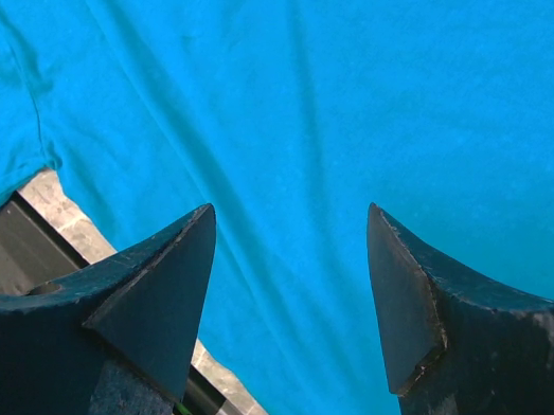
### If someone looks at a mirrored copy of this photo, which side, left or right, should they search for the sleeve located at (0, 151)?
right

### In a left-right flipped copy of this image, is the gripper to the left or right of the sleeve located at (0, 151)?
left

